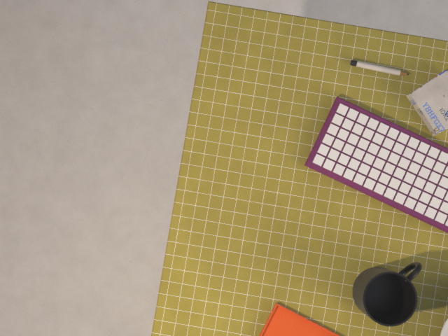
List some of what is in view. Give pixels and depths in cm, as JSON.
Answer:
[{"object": "mug", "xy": [387, 294], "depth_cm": 134.1}]

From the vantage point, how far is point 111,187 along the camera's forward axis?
1.996 meters

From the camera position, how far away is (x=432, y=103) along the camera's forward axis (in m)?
1.333

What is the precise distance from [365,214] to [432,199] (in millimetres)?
114

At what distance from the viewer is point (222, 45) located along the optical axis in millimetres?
1366

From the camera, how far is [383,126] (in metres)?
1.342

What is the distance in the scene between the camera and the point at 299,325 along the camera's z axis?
1.339m

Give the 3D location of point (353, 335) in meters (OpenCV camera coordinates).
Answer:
(0.220, 0.285, 1.342)

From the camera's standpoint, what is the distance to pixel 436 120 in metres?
1.332

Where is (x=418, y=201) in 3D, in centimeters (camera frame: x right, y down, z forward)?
(33.0, 5.8, 133.9)

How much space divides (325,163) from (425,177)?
17.2cm

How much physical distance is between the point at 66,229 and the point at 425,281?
0.983m

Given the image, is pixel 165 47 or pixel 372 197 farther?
pixel 165 47

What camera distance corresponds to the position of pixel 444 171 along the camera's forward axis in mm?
1340

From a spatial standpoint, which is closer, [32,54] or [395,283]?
[395,283]

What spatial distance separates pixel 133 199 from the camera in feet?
6.542

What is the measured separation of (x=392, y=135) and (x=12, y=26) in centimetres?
110.9
